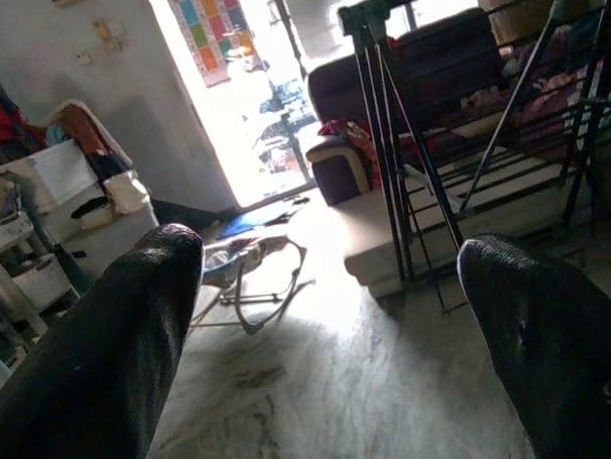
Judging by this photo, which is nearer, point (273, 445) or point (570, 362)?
point (570, 362)

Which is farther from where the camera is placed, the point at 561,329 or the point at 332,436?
the point at 332,436

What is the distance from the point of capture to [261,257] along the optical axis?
171.1cm

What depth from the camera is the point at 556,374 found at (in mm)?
68

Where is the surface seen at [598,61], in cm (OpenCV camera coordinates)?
(70.5, -40.5, 96.7)

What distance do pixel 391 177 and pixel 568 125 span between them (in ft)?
2.12

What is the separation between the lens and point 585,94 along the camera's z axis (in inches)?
40.17

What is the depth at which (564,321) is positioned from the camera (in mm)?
66

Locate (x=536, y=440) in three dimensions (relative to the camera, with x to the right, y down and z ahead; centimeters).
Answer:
(4.3, 3.9, 7.5)

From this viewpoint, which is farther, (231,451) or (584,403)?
(231,451)

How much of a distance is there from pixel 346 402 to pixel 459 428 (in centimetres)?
29.9

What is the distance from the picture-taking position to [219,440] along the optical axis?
3.741ft

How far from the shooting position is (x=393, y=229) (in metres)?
1.21

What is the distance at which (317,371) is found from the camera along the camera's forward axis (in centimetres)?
125.3

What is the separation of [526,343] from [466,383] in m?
1.09

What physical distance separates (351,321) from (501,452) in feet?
2.11

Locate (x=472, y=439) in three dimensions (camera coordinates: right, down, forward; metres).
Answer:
(0.367, 0.462, 0.897)

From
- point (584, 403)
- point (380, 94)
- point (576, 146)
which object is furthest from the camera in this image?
point (576, 146)

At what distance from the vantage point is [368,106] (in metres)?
0.90

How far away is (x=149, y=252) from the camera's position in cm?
8.0

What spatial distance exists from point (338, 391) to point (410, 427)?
0.24 meters

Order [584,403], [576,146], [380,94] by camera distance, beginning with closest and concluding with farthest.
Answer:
[584,403]
[380,94]
[576,146]

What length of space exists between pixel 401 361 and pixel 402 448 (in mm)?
275
